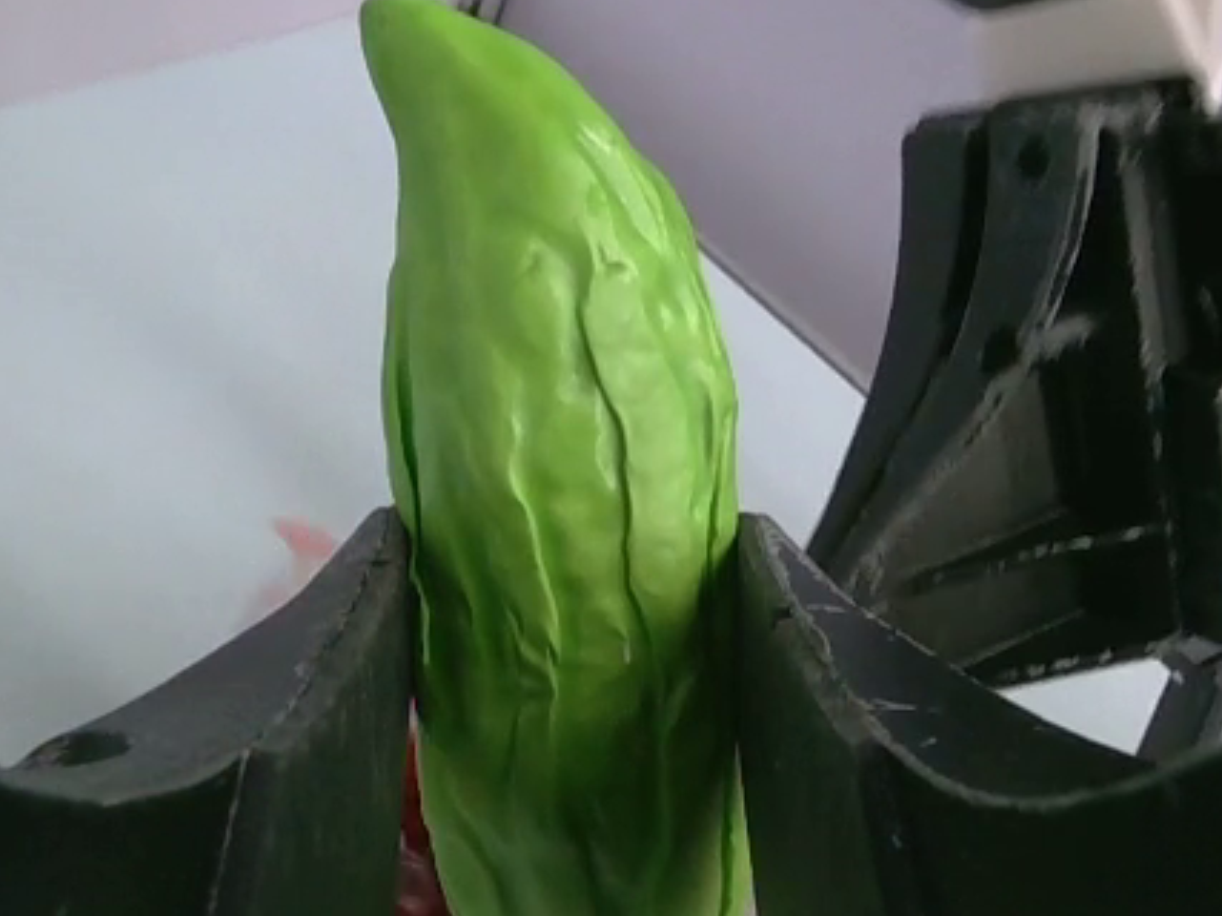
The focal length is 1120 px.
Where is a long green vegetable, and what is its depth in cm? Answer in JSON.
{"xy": [562, 488], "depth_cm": 12.7}
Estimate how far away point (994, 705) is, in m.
0.085
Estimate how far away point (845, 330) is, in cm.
83.1
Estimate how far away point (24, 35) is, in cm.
60.2
